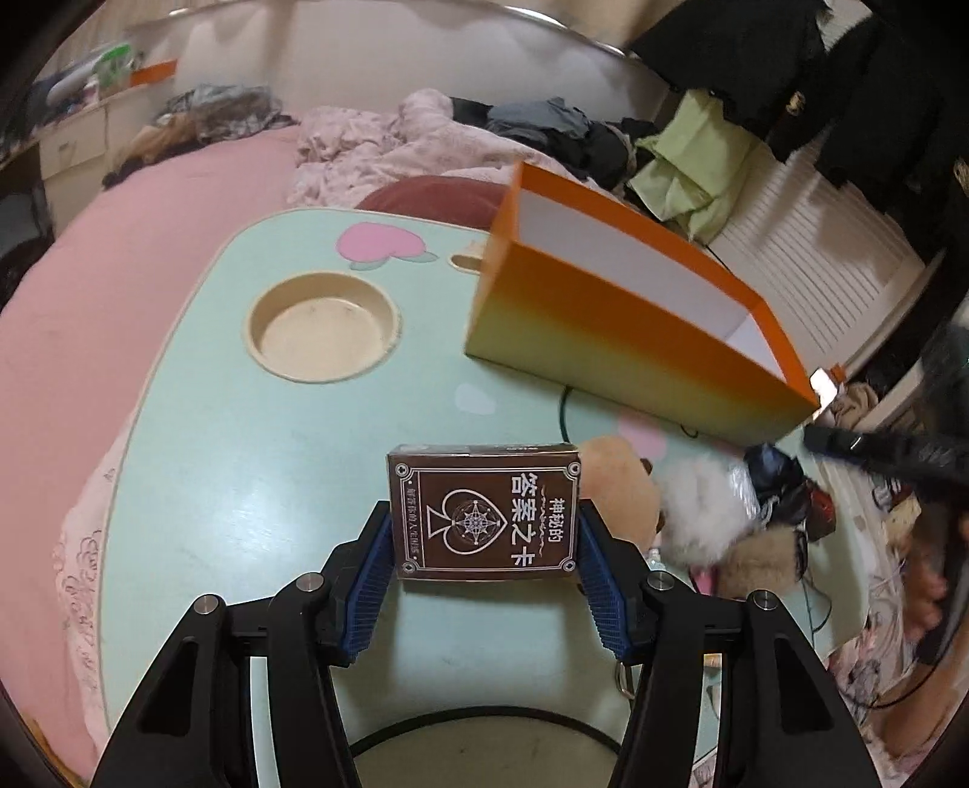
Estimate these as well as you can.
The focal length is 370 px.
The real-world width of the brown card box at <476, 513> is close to 5.0 cm.
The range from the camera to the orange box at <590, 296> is 14.3 cm.
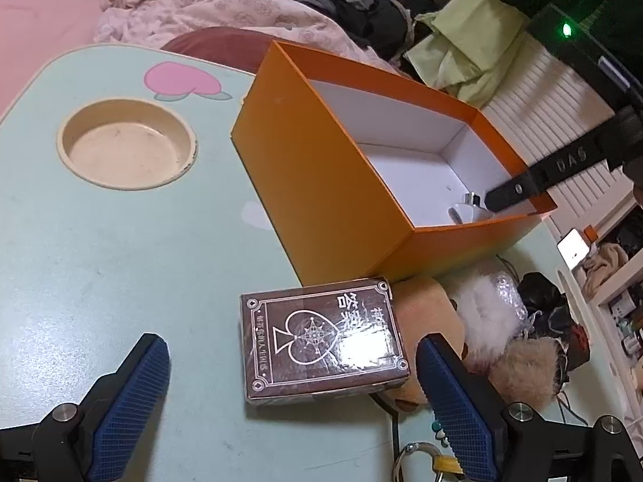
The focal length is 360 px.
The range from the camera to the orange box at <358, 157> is 12.8 cm.
